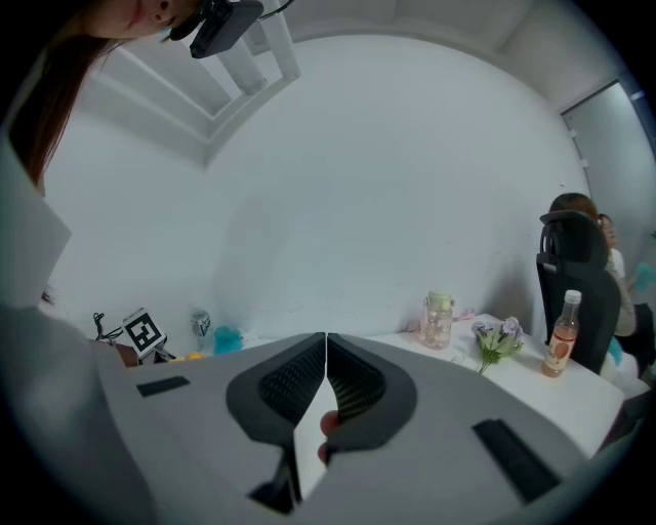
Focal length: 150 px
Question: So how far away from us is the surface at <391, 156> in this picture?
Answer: Roughly 487 mm.

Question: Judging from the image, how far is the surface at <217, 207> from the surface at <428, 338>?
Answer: Roughly 925 mm.

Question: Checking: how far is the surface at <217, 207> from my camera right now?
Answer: Roughly 570 mm.

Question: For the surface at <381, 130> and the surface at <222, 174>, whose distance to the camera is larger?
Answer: The surface at <222, 174>.

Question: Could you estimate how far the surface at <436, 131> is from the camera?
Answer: Roughly 457 mm.

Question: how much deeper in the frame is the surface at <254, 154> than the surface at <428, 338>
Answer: Roughly 152 mm.

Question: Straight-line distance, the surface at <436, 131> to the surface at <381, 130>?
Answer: Roughly 238 mm.

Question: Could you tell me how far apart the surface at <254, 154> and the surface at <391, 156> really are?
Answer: Roughly 541 mm.

